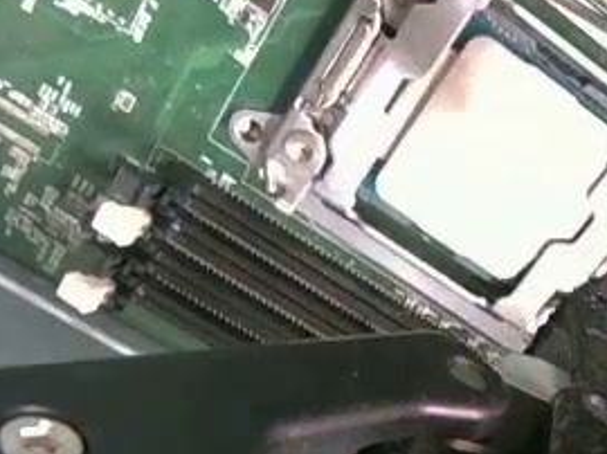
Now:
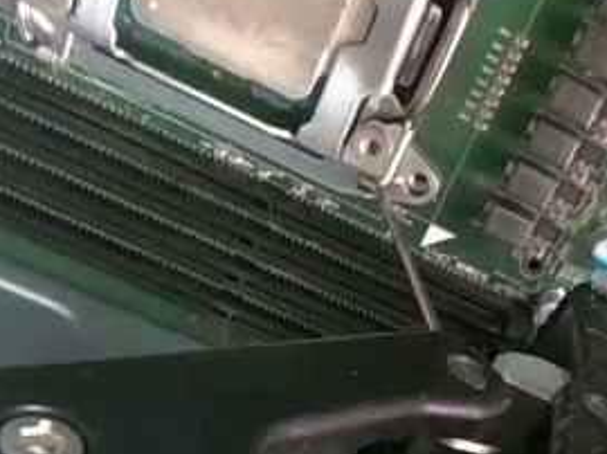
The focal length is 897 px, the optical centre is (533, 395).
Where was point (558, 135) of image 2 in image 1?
out of view
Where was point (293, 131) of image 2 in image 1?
[490, 301]
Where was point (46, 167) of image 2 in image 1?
[249, 291]
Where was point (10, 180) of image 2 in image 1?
[212, 297]
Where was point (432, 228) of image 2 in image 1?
hidden
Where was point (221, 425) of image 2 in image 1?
on the gripper
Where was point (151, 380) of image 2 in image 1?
on the gripper
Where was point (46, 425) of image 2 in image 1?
on the gripper
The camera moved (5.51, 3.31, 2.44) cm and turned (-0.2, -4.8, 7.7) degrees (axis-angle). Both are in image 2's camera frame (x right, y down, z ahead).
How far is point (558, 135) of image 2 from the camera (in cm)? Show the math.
Match in image 1: out of view, so can't triangulate
Depth by eye ≈ 18.8 cm
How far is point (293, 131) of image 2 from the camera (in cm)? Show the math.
Match in image 1: (490, 301)
Lens distortion: small
With the camera's turn undone = (490, 301) rotated by (0.2, 4.8, -7.7) degrees = (553, 300)
Parallax in x = 553 - 293 = 260 px
Pixels from centre = 553 - 533 = 20 px
Depth = (focal length * move right - pixels from centre * move ahead) / parallax = (897 * 5.51 - 20 * 2.44) / 260 = (4942.47 - 48.8) / 260 = 4893.67 / 260 = 18.8 cm
